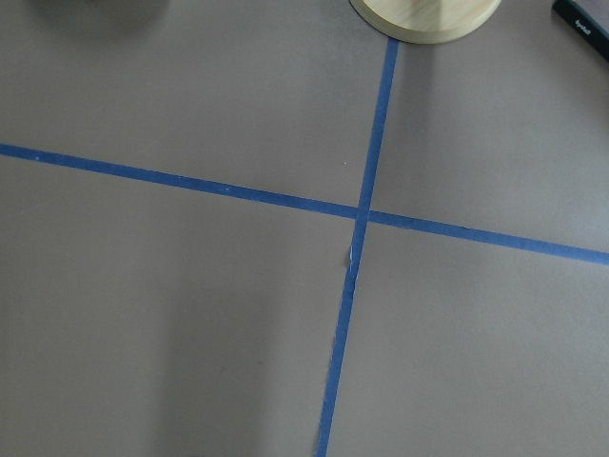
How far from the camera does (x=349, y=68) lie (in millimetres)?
385

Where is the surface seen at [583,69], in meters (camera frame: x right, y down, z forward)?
(0.243, -0.138, 0.382)

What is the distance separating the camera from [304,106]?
383 mm

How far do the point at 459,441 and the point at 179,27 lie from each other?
1.401 feet

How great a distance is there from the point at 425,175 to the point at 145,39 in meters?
0.274

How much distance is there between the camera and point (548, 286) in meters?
0.370

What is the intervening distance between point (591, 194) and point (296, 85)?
27.0 cm

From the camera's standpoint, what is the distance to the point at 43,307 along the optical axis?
1.226ft

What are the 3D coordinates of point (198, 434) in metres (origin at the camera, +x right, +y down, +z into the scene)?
(-0.089, 0.172, 0.364)

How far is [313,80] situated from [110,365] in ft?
0.978

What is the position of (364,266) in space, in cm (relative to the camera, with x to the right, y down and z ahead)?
(5.0, 3.3, 37.2)

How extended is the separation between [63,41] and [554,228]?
1.505 ft

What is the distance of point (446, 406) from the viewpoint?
363 millimetres

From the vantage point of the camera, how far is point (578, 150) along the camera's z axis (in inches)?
14.86

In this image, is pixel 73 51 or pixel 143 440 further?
pixel 73 51

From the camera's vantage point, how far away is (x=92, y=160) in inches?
15.02

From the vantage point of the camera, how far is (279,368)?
36.7 cm

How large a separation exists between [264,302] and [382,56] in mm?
236

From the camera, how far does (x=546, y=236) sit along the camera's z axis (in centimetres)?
37.3

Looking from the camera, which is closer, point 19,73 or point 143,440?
point 143,440
